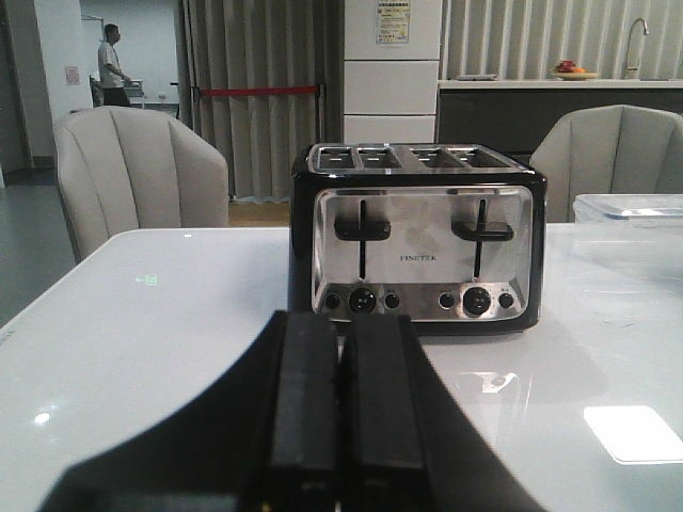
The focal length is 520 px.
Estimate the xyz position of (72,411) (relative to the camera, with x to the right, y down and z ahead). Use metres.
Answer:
(-0.221, 0.146, 0.432)

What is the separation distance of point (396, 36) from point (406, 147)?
9.392 ft

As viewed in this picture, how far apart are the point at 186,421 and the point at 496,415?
1.309 ft

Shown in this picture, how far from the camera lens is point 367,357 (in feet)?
0.32

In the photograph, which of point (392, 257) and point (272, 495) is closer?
point (272, 495)

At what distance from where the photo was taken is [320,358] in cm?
9.9

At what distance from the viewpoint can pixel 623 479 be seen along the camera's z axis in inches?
14.20

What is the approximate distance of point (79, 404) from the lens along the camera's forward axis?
440 millimetres

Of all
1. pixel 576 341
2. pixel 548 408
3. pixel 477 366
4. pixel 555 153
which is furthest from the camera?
pixel 555 153

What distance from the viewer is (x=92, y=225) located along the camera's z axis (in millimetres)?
1400

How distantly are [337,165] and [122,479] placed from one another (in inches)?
20.72

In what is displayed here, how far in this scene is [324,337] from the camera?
0.352 feet

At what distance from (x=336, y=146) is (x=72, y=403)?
41.3cm

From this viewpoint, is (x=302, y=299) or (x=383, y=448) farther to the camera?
(x=302, y=299)

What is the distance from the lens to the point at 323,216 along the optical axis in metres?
0.50

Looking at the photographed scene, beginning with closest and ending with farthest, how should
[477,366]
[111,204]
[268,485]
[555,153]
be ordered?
[268,485]
[477,366]
[111,204]
[555,153]

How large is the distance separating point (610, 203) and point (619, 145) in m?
1.06

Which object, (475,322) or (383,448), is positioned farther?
(475,322)

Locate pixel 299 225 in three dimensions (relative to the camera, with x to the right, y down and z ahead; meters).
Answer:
(-0.042, -0.007, 0.514)

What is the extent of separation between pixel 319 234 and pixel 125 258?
406 millimetres

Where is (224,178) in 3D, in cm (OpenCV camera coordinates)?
(-36.5, -16.6, 162.1)

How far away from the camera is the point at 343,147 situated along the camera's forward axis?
2.199 feet

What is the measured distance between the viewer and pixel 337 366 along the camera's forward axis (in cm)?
9.8
